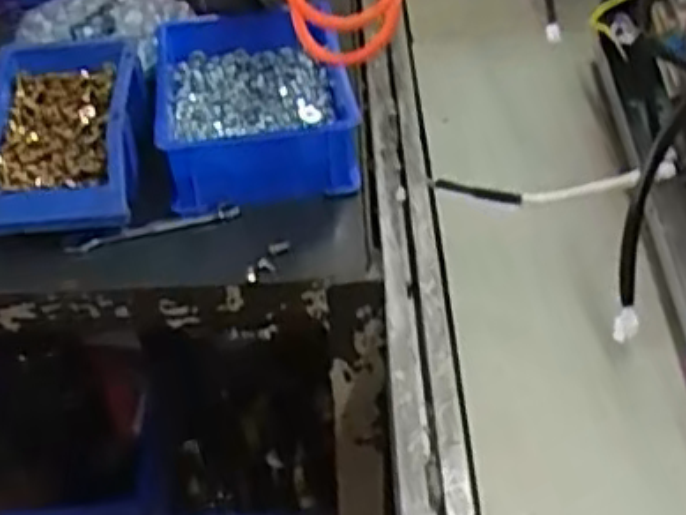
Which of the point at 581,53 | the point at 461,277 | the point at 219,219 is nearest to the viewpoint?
the point at 461,277

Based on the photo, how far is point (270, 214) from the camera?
73.3cm

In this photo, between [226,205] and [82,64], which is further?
[82,64]

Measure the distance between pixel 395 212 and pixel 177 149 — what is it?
174 millimetres

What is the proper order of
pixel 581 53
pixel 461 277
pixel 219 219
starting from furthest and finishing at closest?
pixel 581 53 > pixel 219 219 > pixel 461 277

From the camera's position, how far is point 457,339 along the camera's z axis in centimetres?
64.4

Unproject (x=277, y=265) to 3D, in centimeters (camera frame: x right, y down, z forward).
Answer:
(-4.5, 0.6, 69.3)

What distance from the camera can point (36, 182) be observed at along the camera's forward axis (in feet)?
2.38

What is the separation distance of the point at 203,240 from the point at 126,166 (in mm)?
81

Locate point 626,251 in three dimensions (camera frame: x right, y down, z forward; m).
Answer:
(0.169, -0.004, 0.612)

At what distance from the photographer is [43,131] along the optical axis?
0.77 meters

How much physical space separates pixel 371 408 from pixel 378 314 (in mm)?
96

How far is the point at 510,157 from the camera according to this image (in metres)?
0.87

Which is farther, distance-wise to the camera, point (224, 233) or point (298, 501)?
point (298, 501)

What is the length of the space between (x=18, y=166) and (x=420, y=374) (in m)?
0.33

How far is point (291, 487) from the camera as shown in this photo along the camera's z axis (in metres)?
0.96

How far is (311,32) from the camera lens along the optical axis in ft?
2.21

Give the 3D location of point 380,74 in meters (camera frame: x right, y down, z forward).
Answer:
(0.031, -0.157, 0.869)

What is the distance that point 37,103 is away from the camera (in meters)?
0.79

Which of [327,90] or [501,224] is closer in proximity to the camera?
[501,224]

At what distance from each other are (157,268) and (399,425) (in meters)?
0.24

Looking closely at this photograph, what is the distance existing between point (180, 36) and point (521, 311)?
382 mm

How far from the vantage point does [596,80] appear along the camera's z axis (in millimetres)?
886
